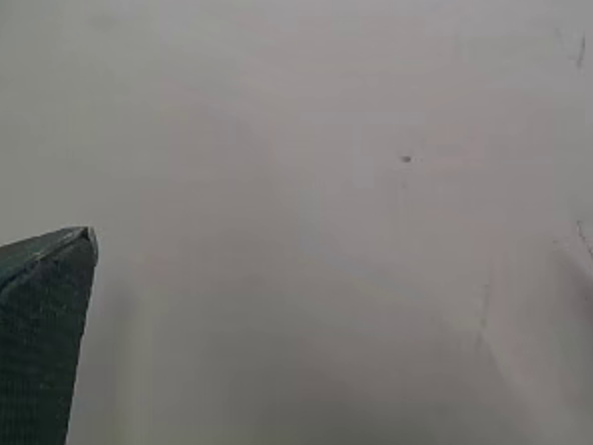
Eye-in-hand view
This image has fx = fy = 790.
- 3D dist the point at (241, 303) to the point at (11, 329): 5.0 cm
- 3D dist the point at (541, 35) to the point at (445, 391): 7.7 cm
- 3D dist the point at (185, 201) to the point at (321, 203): 2.3 cm
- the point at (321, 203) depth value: 13.1 cm
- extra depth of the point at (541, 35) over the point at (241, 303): 3.1 cm
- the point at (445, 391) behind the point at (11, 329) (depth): 3.7 cm
